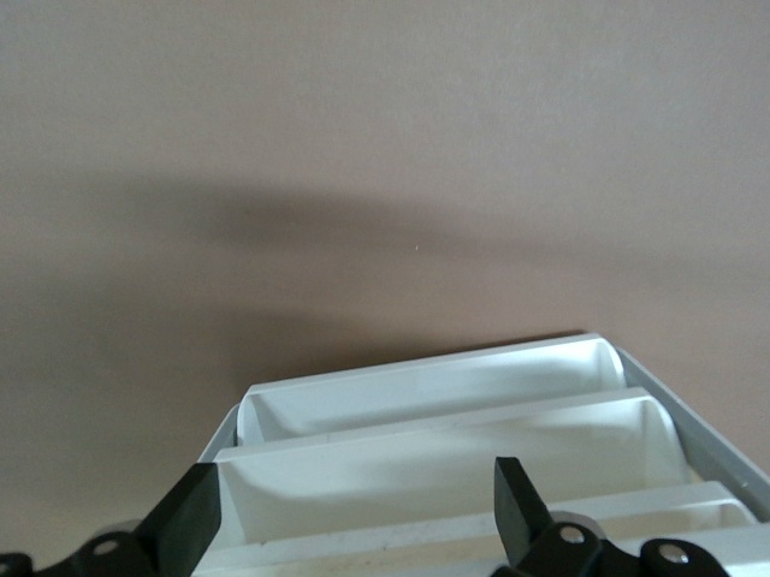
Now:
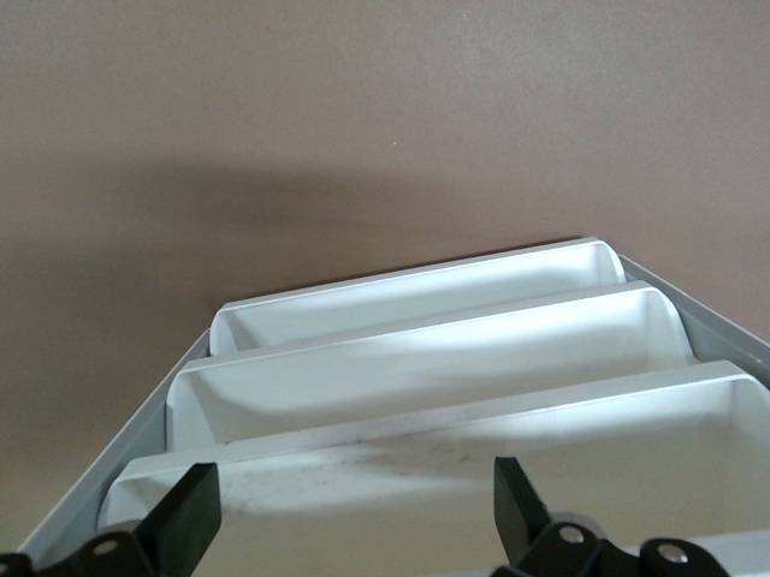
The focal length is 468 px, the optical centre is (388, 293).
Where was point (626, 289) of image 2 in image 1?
[625, 396]
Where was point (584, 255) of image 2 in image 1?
[586, 350]
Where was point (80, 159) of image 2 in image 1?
[127, 253]
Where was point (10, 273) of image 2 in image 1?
[54, 351]
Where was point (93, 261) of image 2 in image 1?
[131, 342]
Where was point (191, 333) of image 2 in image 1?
[218, 412]
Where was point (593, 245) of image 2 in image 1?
[595, 343]
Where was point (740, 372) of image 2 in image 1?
[729, 495]
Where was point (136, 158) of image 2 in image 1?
[179, 253]
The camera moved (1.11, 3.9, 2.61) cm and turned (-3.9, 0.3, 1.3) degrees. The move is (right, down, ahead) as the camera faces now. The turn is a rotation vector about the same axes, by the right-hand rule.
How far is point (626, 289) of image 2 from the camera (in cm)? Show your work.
In image 1: (625, 396)
Lens distortion: small
With the camera's turn undone = (625, 396) rotated by (3.9, -0.3, -1.3) degrees = (621, 358)
Disparity in y = 358 - 289 = 69 px
Pixels from centre = 358 - 293 = 65 px
Depth = (focal length * move down - pixels from centre * move ahead) / disparity = (468 * 3.9 - 65 * 2.61) / 69 = (1825.2 - 169.65) / 69 = 1655.55 / 69 = 24.0 cm
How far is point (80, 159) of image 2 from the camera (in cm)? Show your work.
In image 1: (127, 253)
Lens distortion: small
With the camera's turn undone = (127, 253) rotated by (3.9, -0.3, -1.3) degrees = (121, 227)
Disparity in y = 227 - 159 = 68 px
Pixels from centre = 227 - 293 = -66 px
Depth = (focal length * move down - pixels from centre * move ahead) / disparity = (468 * 3.9 - (-66) * 2.61) / 68 = (1825.2 - (-172.26)) / 68 = 1997.46 / 68 = 29.4 cm
